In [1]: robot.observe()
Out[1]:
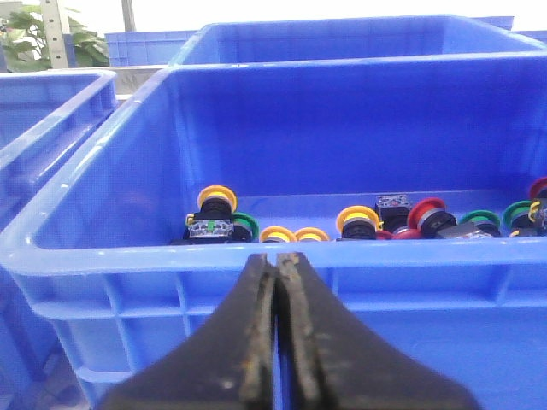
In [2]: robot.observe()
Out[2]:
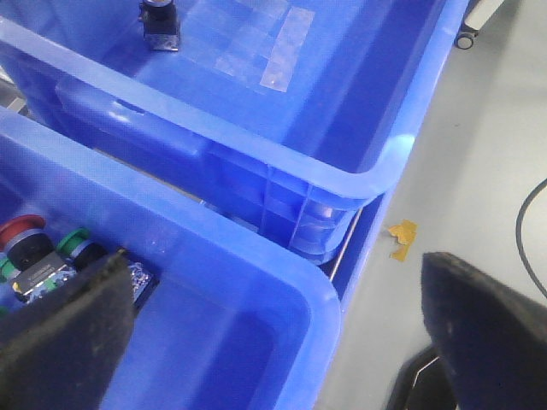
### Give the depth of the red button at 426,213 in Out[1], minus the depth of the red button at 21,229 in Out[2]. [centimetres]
7.8 centimeters

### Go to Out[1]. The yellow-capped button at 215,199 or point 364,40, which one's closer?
the yellow-capped button at 215,199

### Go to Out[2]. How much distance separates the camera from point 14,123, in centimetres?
22.4 centimeters

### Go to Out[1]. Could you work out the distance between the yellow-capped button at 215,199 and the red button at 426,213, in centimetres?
19.2 centimeters

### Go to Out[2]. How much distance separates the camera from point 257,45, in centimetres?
45.5 centimeters

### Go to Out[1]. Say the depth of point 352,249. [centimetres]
16.6 centimeters

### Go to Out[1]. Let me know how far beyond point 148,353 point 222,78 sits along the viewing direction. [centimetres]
23.6 centimeters

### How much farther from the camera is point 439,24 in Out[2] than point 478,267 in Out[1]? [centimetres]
11.3 centimeters

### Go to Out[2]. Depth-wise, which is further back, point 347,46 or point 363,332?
point 363,332

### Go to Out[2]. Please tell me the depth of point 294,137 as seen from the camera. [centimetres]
40.9 centimeters

